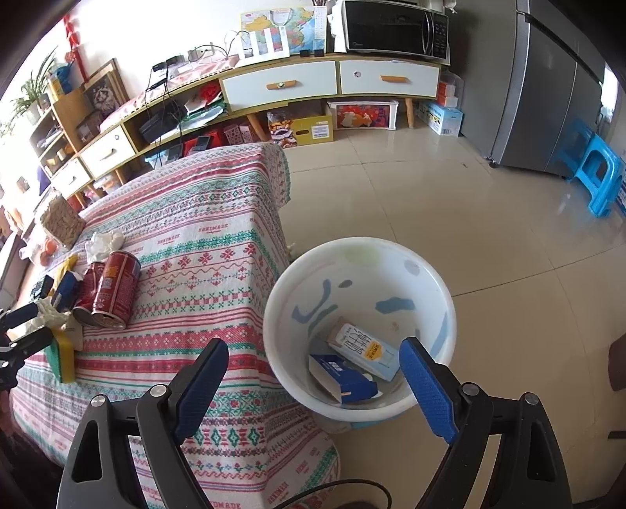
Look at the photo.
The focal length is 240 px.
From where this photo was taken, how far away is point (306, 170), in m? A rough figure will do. 0.85 meters
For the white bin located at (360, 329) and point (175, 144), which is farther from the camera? Point (175, 144)
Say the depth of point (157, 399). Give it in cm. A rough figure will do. 6 centimeters
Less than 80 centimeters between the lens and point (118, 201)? Yes
